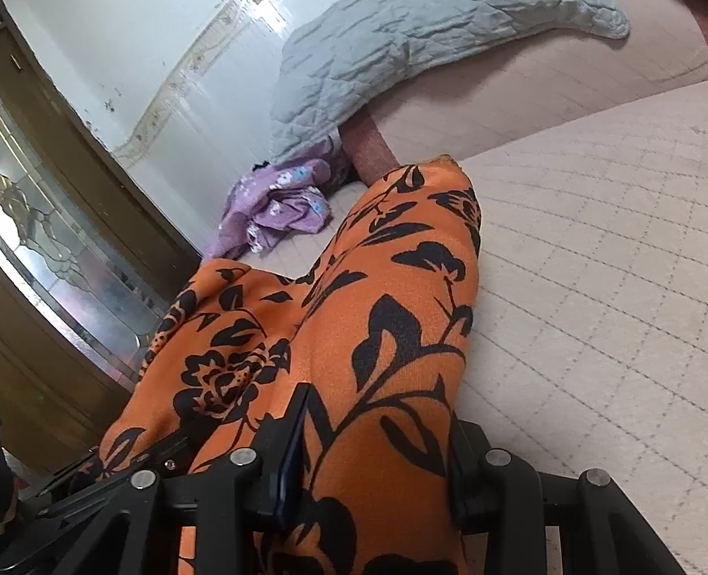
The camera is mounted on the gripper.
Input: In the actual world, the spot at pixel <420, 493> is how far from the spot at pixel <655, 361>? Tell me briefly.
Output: My estimate is 17.5 centimetres.
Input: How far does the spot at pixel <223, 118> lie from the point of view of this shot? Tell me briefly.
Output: Roughly 93.6 centimetres.
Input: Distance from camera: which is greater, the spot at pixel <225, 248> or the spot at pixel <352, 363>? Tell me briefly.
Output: The spot at pixel <225, 248> sits farther back.
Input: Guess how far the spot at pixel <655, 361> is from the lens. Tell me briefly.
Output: 14.0 centimetres, roughly.
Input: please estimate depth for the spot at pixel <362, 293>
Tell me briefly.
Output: About 11.3 centimetres from the camera.
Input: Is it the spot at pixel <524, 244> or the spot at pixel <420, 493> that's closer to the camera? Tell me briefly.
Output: The spot at pixel <420, 493>.
